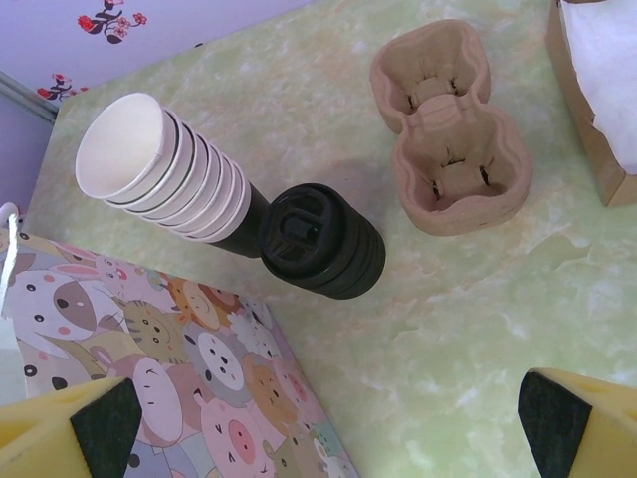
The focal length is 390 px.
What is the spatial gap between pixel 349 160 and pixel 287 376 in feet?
0.822

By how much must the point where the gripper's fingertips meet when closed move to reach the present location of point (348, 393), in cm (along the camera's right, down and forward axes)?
(2.5, 11.1, 27.8)

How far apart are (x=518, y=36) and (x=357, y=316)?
352 millimetres

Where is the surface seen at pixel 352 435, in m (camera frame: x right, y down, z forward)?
(0.029, 0.181, 0.357)

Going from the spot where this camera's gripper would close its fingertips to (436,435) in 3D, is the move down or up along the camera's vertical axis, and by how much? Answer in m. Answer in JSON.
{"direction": "down", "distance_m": 0.132}

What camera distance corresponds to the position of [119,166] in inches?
12.67

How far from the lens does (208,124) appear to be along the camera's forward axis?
0.581m

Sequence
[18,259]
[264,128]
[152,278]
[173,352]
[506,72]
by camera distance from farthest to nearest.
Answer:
[264,128] → [506,72] → [152,278] → [173,352] → [18,259]

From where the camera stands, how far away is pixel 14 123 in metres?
0.764

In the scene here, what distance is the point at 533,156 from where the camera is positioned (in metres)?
0.374

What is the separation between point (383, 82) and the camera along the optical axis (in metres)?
0.385

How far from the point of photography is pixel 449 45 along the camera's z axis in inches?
15.18

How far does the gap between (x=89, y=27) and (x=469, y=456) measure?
31.30 inches

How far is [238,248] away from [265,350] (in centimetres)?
11.2

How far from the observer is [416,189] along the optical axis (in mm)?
337

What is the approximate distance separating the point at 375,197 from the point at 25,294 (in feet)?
1.062

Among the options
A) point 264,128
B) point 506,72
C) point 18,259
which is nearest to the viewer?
point 18,259

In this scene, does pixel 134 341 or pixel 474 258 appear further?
pixel 474 258

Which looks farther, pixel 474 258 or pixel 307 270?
pixel 474 258

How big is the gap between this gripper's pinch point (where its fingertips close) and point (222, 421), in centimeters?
16.9

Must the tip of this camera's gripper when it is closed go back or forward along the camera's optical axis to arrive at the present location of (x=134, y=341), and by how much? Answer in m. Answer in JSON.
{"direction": "forward", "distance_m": 0.130}

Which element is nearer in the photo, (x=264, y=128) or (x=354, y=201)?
(x=354, y=201)

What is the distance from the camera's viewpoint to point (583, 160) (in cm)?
35.4

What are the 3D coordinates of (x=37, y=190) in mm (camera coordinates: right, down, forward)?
(-530, -91, 716)

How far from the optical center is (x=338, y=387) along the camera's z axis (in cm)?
37.6

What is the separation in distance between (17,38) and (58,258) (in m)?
0.668

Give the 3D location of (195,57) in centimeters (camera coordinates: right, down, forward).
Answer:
(-21.3, -30.9, 65.2)
